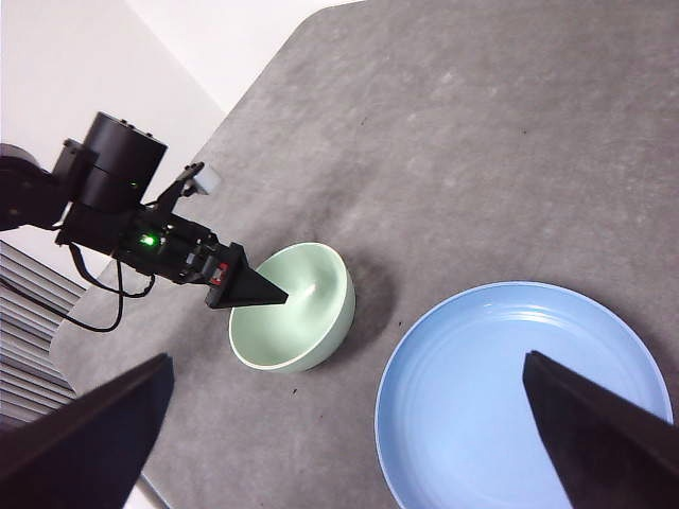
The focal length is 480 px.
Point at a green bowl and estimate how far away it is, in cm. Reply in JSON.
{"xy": [291, 336], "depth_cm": 49.3}
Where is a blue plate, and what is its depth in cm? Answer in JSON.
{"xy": [460, 445], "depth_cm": 35.3}
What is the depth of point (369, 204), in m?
0.56
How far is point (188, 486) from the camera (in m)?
0.46
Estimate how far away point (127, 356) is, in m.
0.62
